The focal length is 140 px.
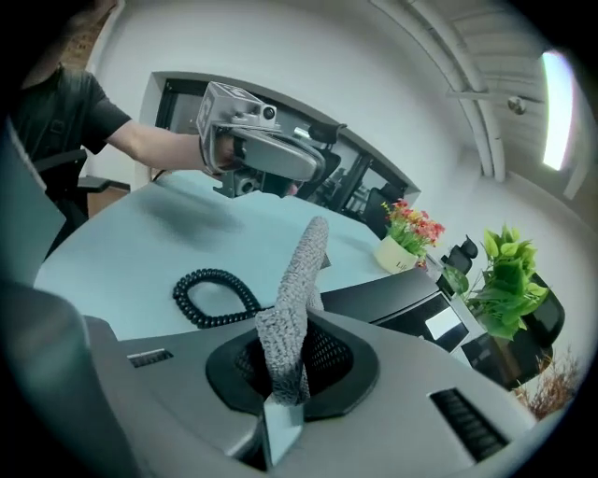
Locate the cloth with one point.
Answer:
[296, 290]

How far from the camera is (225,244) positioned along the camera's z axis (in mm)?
206

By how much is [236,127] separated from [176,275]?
18.1cm

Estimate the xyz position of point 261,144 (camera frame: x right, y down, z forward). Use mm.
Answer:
(-37, -93, 121)

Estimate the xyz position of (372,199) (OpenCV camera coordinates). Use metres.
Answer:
(0.978, -0.522, 1.708)

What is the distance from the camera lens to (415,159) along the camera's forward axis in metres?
1.522

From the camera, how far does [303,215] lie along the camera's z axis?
0.435 meters

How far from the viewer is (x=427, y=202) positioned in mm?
1965

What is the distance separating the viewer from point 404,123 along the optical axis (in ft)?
4.033

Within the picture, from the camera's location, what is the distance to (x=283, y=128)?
53.63 inches

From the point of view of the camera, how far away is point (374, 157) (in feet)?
5.454

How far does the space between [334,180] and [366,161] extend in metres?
0.535

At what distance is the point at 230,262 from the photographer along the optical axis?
182 mm

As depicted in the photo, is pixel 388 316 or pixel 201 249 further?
pixel 201 249

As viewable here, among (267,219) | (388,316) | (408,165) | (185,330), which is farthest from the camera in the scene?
(408,165)

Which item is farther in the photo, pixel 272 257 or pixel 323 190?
pixel 323 190

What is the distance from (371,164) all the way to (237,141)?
2.185 meters

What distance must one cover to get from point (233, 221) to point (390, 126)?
205.7 centimetres

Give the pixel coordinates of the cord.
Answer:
[212, 298]

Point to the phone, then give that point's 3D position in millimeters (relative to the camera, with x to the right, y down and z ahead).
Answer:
(397, 302), at (111, 71, 132)
